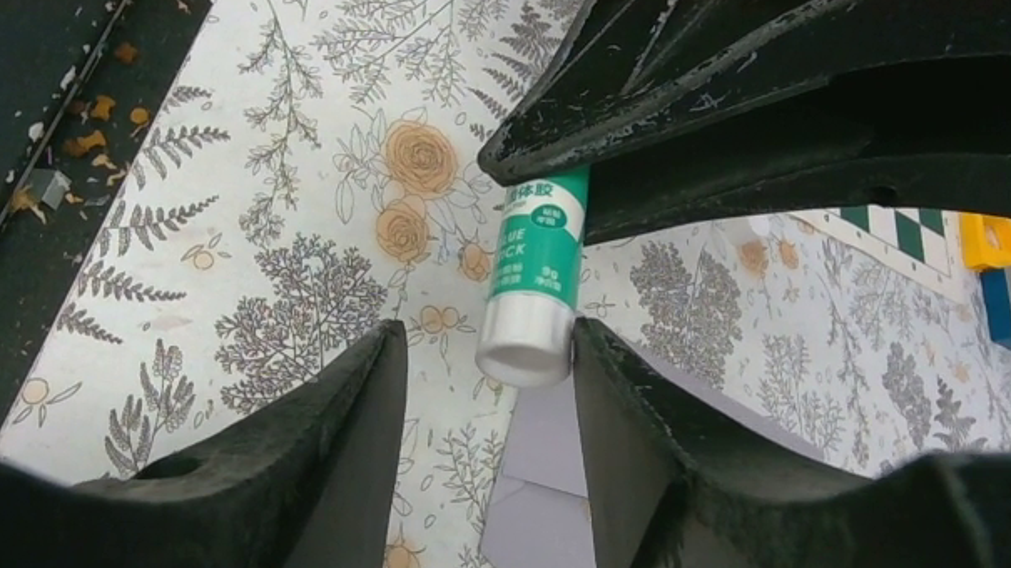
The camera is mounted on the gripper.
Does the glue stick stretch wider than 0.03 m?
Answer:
no
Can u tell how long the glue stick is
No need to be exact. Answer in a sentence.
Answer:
The longest side of the glue stick is approximately 0.05 m.
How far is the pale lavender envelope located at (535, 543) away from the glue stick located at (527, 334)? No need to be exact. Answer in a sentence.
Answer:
A straight line from the pale lavender envelope located at (535, 543) to the glue stick located at (527, 334) would be 0.21 m long.
